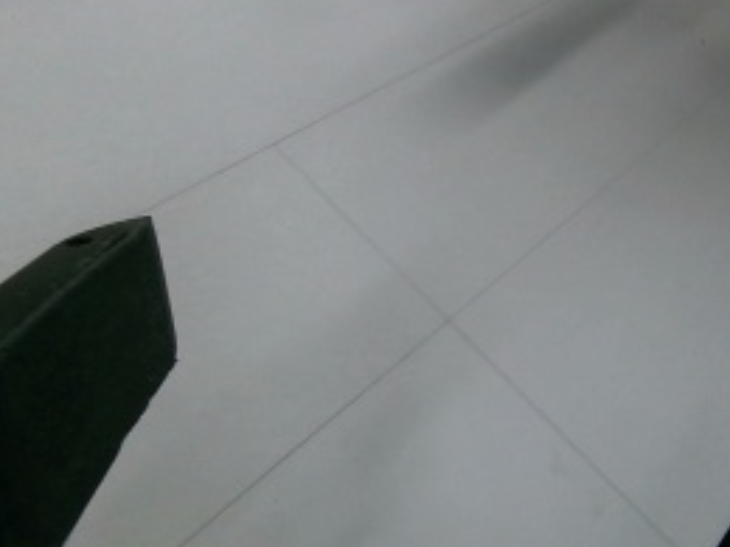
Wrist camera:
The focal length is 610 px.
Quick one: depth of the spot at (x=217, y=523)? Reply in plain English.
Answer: From the look of it, the spot at (x=217, y=523) is 6.4 inches from the camera.
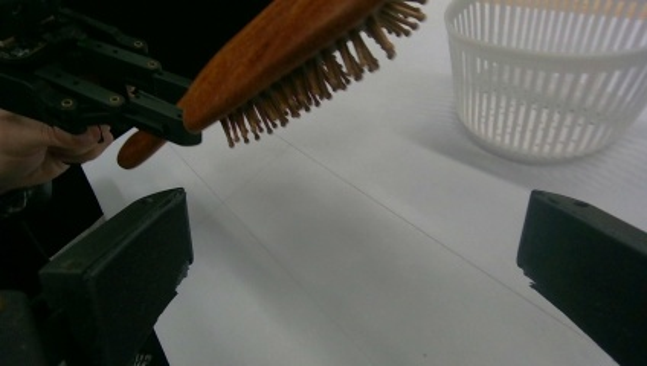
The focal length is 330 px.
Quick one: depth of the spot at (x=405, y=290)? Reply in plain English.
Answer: From the look of it, the spot at (x=405, y=290) is 8.9 inches from the camera.
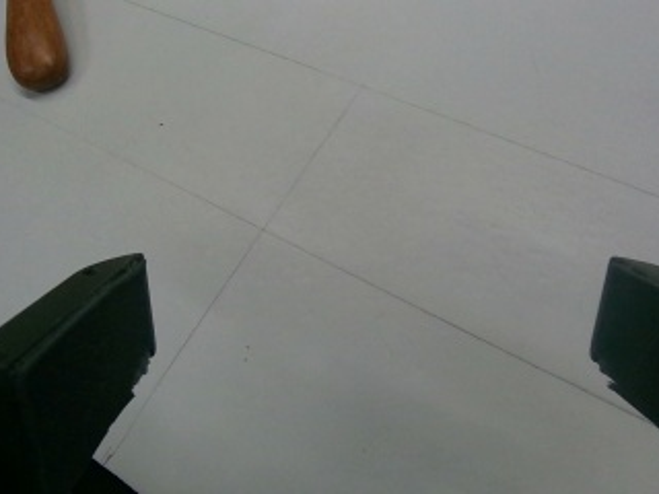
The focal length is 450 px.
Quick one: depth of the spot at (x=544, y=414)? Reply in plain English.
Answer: From the look of it, the spot at (x=544, y=414) is 6.3 inches from the camera.
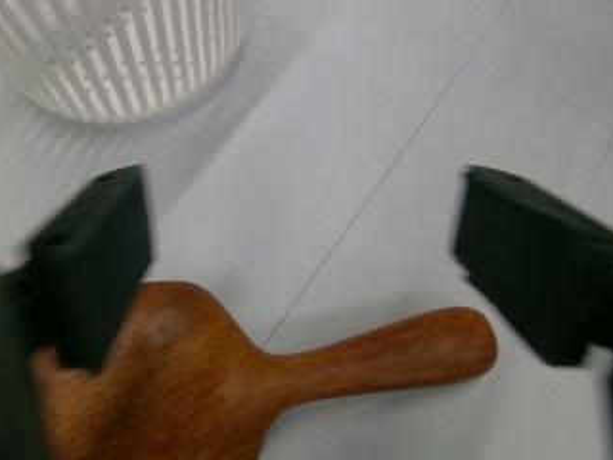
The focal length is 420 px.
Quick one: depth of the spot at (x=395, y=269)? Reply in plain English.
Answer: From the look of it, the spot at (x=395, y=269) is 7.6 inches from the camera.
